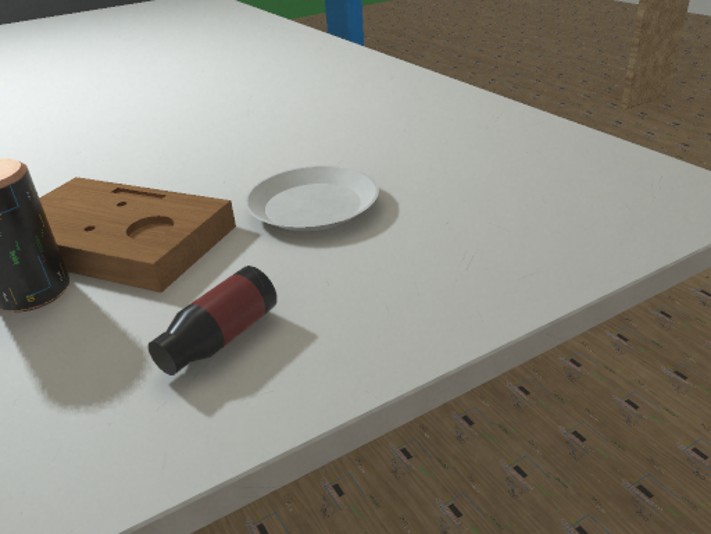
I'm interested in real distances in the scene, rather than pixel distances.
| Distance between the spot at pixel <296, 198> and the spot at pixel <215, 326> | 26.5cm |
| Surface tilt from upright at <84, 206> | 90° |
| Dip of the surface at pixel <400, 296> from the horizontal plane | 0° |
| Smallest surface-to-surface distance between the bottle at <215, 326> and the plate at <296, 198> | 10.2cm |
